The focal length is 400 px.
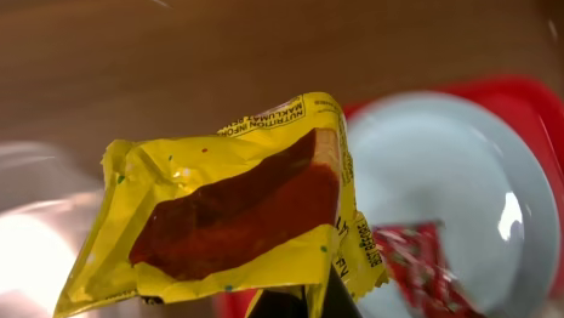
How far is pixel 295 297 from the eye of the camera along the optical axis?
74 mm

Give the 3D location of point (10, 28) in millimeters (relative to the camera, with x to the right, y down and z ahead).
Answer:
(-206, -100, 307)

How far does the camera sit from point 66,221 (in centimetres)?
28.5

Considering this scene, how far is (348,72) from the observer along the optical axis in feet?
1.00

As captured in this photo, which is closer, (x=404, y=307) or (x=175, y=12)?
(x=404, y=307)

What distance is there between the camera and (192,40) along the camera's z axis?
0.31m

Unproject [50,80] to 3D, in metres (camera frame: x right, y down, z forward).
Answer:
(-0.172, -0.059, 0.301)

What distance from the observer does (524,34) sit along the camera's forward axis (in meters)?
0.31

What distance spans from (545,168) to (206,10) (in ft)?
0.96

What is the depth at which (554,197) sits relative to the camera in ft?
0.95

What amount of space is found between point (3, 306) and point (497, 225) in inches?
13.64

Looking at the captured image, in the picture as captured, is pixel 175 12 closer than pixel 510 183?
No

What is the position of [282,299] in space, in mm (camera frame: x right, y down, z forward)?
(0, 25, 73)

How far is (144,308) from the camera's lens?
0.907 ft

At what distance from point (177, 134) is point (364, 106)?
0.14 meters

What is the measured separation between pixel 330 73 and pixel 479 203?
0.15 meters

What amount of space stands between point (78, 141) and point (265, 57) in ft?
0.49

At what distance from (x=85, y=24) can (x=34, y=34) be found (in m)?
0.04

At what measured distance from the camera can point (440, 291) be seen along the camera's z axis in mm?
268

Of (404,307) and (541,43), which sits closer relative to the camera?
(404,307)

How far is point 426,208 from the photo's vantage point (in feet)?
0.93
